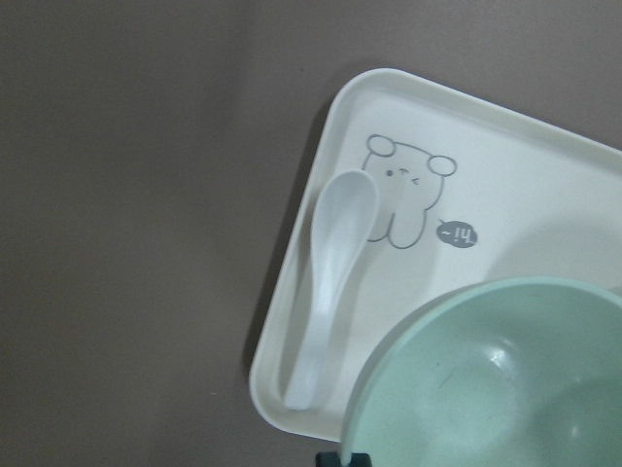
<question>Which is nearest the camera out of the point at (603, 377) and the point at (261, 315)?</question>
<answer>point at (603, 377)</answer>
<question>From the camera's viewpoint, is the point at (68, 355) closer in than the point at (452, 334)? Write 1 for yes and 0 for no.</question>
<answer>0</answer>
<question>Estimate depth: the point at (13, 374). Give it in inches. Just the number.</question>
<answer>9.9</answer>
